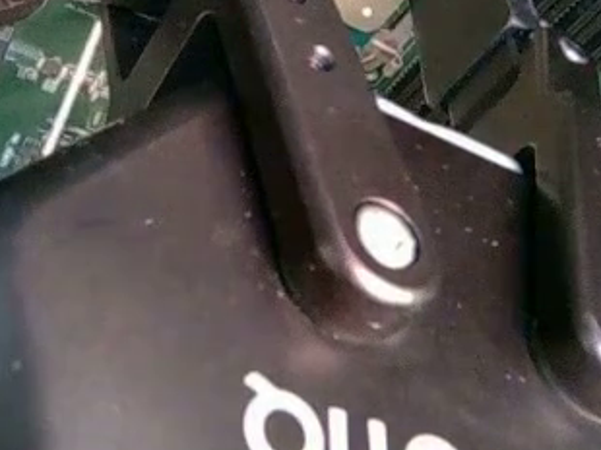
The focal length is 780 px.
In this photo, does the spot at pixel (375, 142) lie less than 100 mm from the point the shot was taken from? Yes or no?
Yes.
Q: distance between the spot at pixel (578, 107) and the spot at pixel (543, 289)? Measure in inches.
Roughly 1.2 in.
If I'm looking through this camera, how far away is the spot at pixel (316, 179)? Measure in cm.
Roughly 6.2 cm.
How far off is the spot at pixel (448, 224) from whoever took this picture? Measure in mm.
Roughly 77 mm.
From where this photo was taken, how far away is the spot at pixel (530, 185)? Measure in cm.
Roughly 9.1 cm.
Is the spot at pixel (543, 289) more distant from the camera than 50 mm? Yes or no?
Yes.
